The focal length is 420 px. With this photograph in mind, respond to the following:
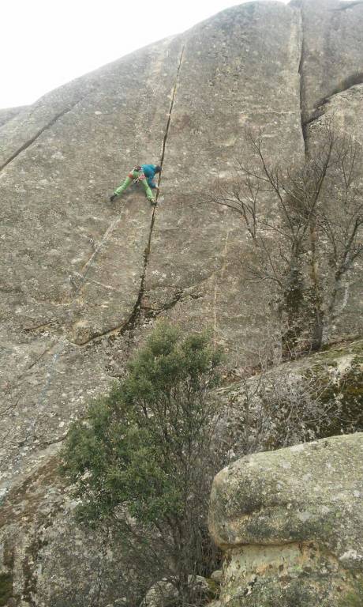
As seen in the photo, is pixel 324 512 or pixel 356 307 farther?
pixel 356 307

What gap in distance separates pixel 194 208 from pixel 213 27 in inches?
526

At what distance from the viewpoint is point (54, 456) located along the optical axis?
10023 millimetres

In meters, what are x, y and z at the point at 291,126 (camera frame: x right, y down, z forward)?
(4.97, -8.01, 19.12)

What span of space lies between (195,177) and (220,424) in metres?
11.9

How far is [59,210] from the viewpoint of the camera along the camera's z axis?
1600 cm

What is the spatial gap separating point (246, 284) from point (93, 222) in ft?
20.7

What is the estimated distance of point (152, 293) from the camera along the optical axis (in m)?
14.6

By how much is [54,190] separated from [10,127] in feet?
17.7

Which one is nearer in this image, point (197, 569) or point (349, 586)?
point (349, 586)

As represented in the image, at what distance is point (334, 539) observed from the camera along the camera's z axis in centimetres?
454

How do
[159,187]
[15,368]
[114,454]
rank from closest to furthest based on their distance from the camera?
1. [114,454]
2. [15,368]
3. [159,187]

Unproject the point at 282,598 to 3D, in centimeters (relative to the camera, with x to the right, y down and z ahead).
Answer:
(108, 314, 451)

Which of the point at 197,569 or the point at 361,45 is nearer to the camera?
the point at 197,569

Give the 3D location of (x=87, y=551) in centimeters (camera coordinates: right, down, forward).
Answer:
(-169, 444, 759)

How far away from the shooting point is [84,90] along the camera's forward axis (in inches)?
820

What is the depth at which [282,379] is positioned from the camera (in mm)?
9688

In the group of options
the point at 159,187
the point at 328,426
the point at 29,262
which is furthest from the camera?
the point at 159,187

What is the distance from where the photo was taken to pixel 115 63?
73.8ft

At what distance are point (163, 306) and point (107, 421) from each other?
7448mm

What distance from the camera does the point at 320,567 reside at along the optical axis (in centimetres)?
451

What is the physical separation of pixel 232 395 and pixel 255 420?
803 mm

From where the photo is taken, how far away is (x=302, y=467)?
5273 mm
